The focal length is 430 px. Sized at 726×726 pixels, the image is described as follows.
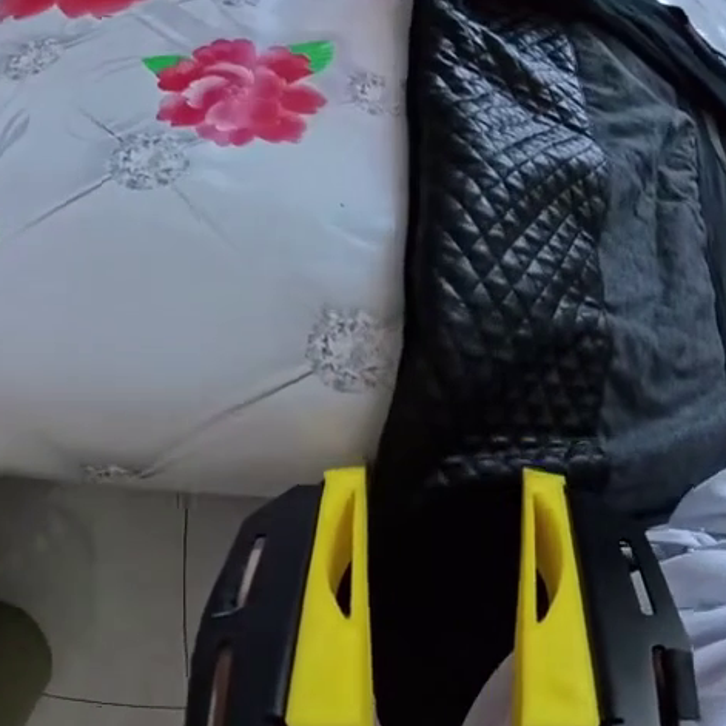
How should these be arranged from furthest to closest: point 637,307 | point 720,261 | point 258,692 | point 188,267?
1. point 720,261
2. point 637,307
3. point 188,267
4. point 258,692

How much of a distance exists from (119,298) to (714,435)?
33.9 centimetres

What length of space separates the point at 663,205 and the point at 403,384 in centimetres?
25.2

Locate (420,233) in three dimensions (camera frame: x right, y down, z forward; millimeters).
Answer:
(24, -59, 194)

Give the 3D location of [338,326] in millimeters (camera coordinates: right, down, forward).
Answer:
(-10, -16, 183)

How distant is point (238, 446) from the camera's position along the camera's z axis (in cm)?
17.5

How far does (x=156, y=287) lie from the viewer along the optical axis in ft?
0.548

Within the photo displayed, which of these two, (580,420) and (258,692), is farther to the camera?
(580,420)

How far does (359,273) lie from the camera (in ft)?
0.625

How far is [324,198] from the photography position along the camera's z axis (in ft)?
0.640

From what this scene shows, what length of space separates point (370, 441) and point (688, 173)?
0.342m

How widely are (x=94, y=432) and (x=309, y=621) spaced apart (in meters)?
0.137

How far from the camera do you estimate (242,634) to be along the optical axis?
0.228 ft

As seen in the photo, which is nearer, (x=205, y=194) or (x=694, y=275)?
(x=205, y=194)

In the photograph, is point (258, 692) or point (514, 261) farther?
point (514, 261)

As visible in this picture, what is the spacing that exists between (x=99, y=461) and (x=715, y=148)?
1.786ft

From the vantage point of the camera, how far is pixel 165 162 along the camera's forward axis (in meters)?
0.178

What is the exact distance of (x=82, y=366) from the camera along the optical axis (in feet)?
0.517

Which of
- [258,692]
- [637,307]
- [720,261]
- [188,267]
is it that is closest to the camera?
[258,692]

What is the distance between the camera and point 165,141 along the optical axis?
0.181 m

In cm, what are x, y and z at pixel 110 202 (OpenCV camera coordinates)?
(-10.6, -7.1, 16.6)

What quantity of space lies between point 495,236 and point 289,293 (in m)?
0.094

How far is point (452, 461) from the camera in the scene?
17.6cm
